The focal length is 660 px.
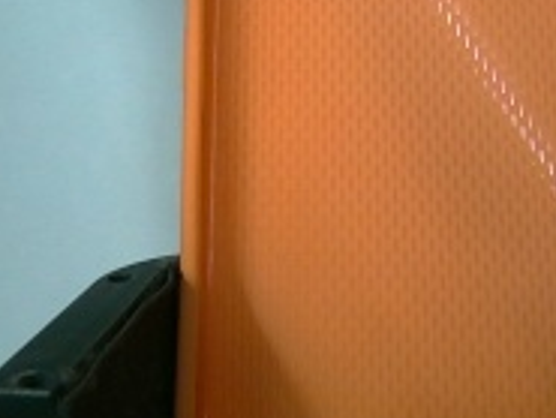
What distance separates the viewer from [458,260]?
0.08m

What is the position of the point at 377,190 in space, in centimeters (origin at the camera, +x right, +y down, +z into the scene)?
(1.4, -0.2, 8.8)

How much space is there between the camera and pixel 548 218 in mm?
84

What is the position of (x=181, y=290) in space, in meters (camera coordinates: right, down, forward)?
(-0.012, 0.010, 0.085)

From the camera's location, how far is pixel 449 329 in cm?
8.3

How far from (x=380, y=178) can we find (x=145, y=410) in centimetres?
4.2

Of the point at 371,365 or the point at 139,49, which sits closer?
the point at 371,365

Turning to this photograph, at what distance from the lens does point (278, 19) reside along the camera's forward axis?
9.6cm

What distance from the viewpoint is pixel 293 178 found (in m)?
0.09

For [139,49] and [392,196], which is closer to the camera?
[392,196]

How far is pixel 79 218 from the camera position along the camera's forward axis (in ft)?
0.45

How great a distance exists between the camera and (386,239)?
0.09m

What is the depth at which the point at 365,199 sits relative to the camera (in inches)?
3.47

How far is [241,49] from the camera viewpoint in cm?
9.5

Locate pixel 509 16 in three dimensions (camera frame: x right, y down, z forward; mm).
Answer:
(33, -28, 92)

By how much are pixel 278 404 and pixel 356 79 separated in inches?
1.79

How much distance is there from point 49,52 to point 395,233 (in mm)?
96

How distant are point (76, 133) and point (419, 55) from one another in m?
0.08

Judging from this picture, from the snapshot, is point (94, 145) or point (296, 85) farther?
point (94, 145)

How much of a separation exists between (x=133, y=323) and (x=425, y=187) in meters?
0.04
